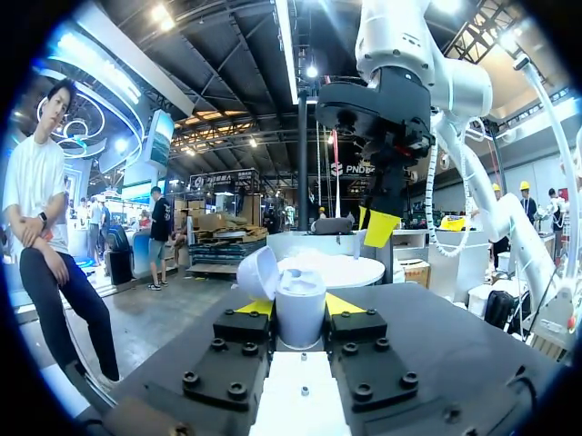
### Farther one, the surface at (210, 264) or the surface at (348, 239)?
the surface at (210, 264)

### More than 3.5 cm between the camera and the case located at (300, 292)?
yes

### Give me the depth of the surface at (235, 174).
537.1 cm

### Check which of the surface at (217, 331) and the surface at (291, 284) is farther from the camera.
the surface at (291, 284)

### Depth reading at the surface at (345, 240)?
142.7 cm

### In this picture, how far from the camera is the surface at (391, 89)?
12.9 cm

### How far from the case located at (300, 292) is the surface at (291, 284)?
0.7 cm

